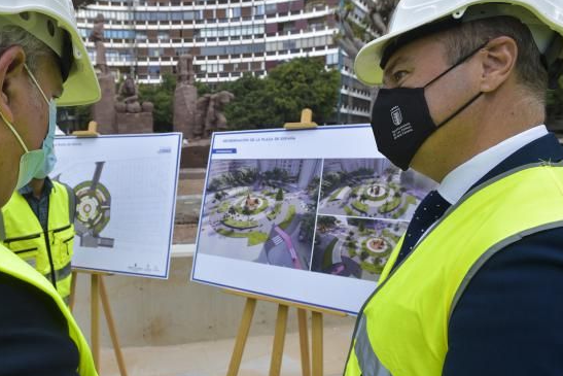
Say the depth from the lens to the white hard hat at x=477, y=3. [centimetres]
61.6 cm
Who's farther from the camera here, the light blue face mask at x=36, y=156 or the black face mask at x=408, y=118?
the black face mask
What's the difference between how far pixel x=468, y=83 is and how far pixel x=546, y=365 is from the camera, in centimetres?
20.5 cm
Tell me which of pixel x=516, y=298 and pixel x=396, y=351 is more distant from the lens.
pixel x=396, y=351
